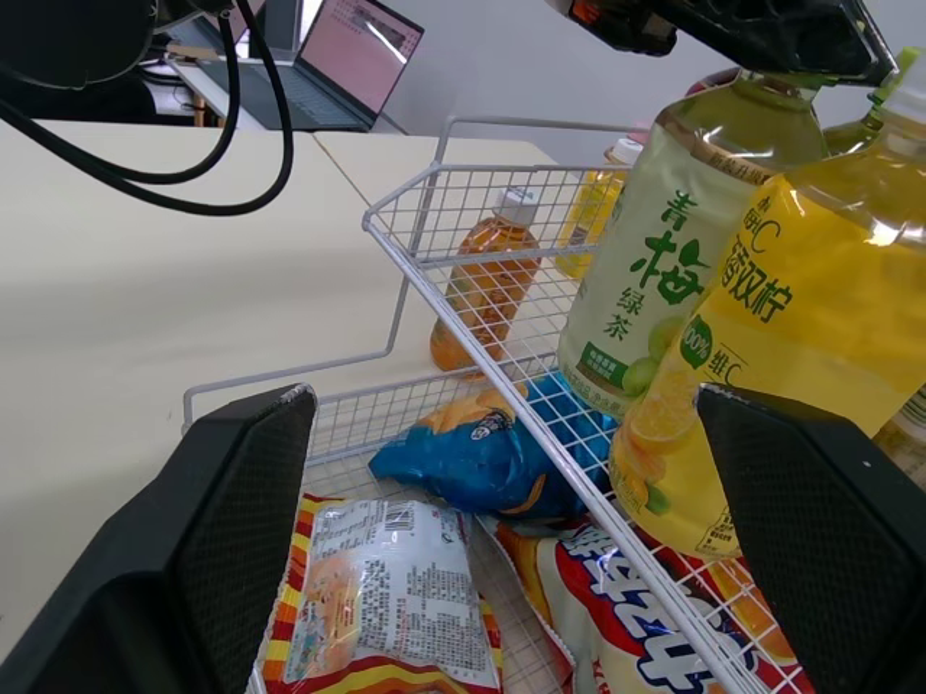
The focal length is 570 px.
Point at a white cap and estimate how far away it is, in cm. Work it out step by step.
Position in the image: (515, 203)
Edge pixels: (498, 198), (535, 212)
Size in pixels = √((535 − 498)² + (212 − 198)²) = 40 px
True size ≈ 2.7 cm
Depth = focal length × true size / size in pixels = 570 × 2.7 / 40 = 38.5 cm
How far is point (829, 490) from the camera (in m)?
0.07
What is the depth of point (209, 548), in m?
0.06
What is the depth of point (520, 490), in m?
0.28
